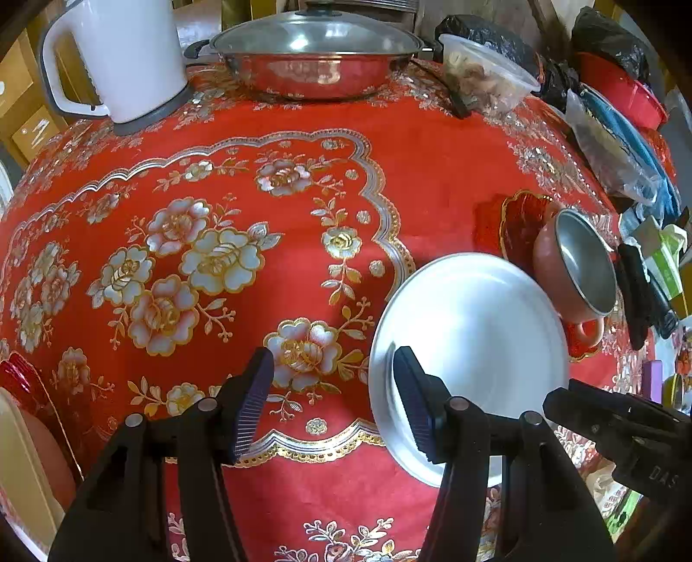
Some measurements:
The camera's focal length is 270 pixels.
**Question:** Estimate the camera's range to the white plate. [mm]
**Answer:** about 153 mm

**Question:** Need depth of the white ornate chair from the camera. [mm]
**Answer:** not in this picture

